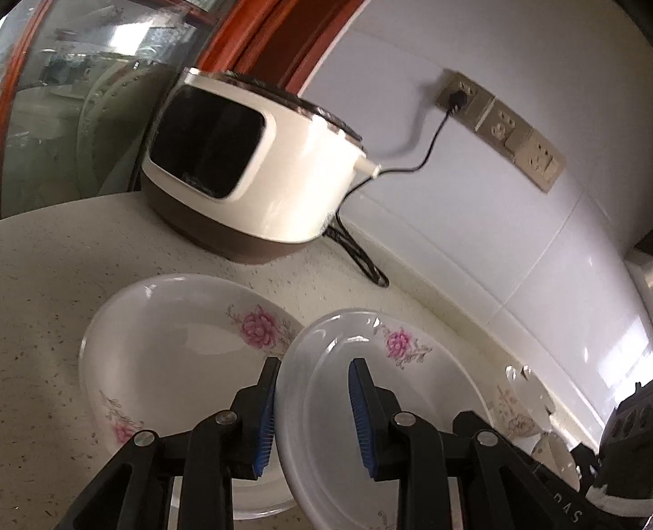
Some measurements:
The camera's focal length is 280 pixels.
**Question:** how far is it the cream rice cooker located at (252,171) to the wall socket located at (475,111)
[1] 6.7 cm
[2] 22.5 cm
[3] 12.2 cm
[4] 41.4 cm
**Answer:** [4]

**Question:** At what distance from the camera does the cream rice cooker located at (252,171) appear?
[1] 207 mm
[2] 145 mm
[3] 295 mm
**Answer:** [1]

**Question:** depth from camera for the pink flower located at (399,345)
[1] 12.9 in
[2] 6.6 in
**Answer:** [2]

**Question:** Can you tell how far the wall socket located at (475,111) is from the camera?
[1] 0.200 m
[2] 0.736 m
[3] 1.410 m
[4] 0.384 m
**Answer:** [4]

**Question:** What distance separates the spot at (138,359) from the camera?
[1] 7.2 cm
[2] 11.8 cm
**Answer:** [2]

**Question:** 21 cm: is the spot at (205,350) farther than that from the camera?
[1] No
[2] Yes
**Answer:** [1]

